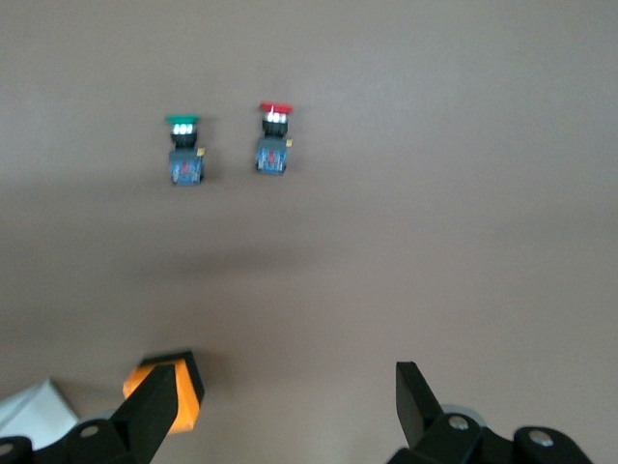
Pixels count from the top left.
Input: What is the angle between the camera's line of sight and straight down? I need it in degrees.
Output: 15
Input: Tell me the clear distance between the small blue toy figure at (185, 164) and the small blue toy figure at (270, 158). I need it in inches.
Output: 2.4
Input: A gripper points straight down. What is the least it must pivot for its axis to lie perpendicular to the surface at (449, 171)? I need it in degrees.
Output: 0
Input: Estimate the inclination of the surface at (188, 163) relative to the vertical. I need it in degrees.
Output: 81
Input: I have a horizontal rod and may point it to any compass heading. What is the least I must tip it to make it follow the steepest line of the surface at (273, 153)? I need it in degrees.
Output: 7
